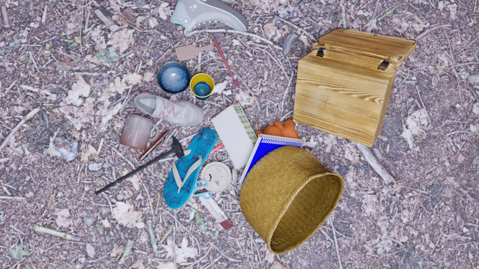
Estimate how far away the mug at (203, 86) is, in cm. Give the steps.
Edges: (202, 73), (202, 100)
Actual size across the line of sight ≈ 9.1 cm
Size in pixels = 100 - 73 = 27 px
Focal length ≈ 340 px
Distance = focal length × actual size / size in pixels = 340 × 9.1 / 27 = 114.6 cm
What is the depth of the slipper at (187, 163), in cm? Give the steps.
Edges: (206, 127), (169, 207)
Actual size across the line of sight ≈ 29.2 cm
Size in pixels = √((206 - 169)² + (207 - 127)²) = 88 px
Distance = focal length × actual size / size in pixels = 340 × 29.2 / 88 = 112.8 cm
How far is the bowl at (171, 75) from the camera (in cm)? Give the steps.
Edges: (156, 78), (190, 77)
Actual size across the line of sight ≈ 11.7 cm
Size in pixels = √((190 - 156)² + (78 - 77)²) = 34 px
Distance = focal length × actual size / size in pixels = 340 × 11.7 / 34 = 117.0 cm
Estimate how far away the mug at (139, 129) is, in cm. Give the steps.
Edges: (124, 125), (159, 135)
Actual size across the line of sight ≈ 12.2 cm
Size in pixels = √((159 - 124)² + (135 - 125)²) = 36 px
Distance = focal length × actual size / size in pixels = 340 × 12.2 / 36 = 115.2 cm
